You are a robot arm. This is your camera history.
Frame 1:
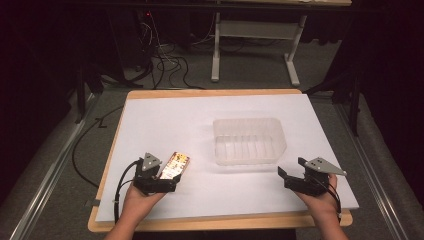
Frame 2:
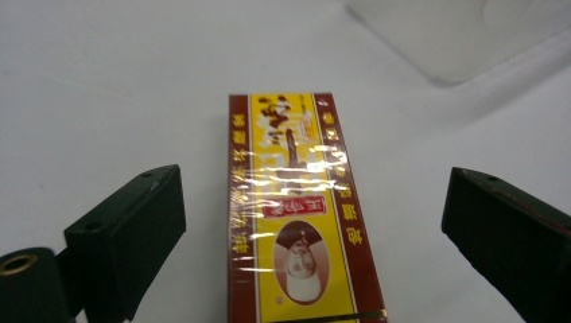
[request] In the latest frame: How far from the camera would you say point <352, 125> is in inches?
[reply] 7.5
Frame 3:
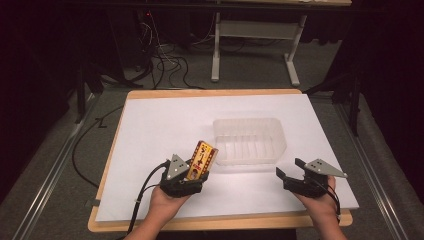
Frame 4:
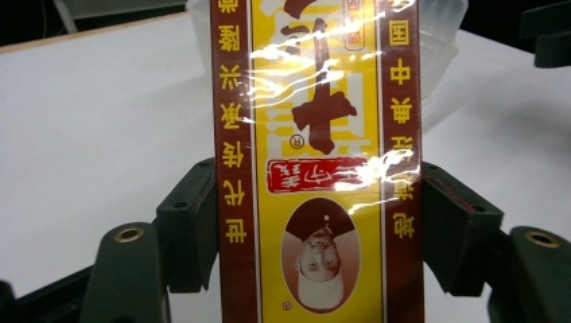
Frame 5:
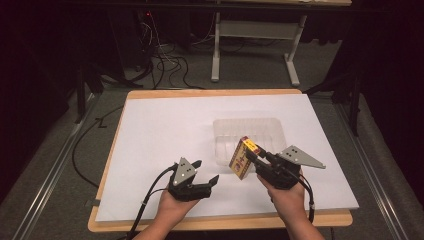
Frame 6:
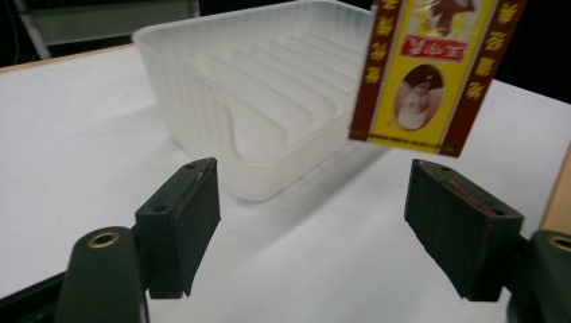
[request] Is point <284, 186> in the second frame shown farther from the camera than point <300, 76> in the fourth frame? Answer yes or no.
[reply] yes
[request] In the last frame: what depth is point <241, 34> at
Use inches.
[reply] 11.2
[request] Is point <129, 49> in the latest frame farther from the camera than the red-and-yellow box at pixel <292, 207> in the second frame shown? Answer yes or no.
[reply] yes
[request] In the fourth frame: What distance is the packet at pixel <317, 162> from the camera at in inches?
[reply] 3.3
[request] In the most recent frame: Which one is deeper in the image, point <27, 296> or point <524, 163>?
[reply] point <524, 163>
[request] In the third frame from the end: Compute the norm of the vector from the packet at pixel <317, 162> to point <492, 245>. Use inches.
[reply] 1.8
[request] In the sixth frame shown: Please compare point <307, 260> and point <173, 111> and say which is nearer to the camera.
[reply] point <307, 260>
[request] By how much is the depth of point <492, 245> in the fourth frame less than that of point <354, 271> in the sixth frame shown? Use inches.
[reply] 4.9
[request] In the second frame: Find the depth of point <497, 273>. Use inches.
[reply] 3.0
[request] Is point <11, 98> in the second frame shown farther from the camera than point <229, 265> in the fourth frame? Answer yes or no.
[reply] yes
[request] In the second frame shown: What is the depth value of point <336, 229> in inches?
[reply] 4.7
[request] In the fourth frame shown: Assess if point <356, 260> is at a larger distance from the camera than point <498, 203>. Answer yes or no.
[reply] no
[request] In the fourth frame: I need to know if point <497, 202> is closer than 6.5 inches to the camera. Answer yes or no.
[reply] no
